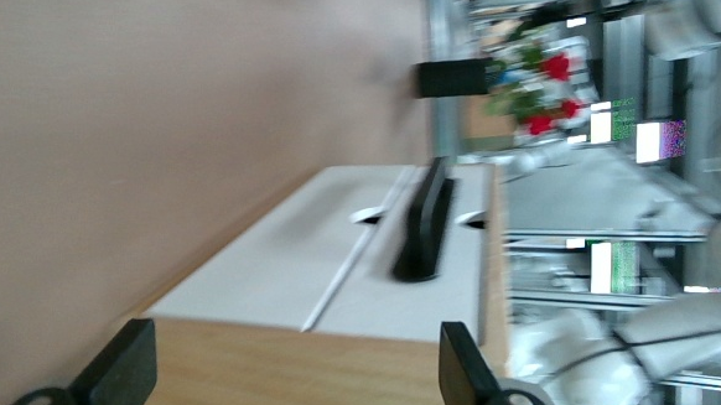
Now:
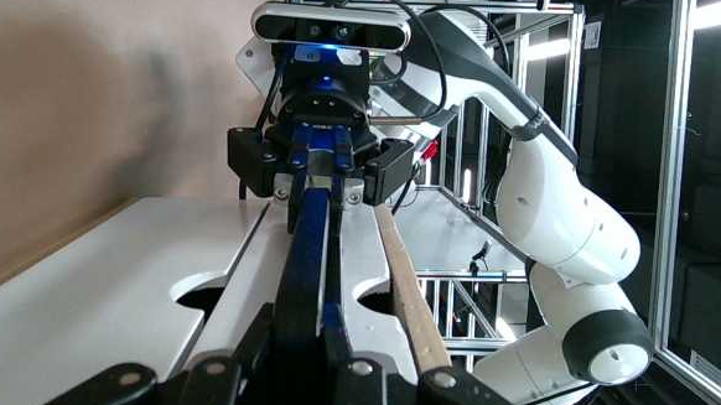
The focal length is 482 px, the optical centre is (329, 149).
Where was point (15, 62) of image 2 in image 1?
[261, 92]
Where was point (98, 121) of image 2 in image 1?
[299, 118]
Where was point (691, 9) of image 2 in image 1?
out of view
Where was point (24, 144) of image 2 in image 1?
[267, 137]
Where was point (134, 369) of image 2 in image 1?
on the gripper
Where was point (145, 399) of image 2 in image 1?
on the gripper
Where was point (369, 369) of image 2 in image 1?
on the gripper
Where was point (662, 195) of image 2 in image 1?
out of view
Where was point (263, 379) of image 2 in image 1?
on the gripper
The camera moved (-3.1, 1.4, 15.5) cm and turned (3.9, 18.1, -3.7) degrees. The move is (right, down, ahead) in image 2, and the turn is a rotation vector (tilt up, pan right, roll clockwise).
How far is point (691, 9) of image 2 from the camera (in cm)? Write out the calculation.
Same point in image 1: out of view, so can't triangulate
Depth by eye ≈ 141.4 cm
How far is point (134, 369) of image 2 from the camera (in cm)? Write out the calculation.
Same point in image 1: it moves with the camera, so can't triangulate
Depth by eye ≈ 11.2 cm
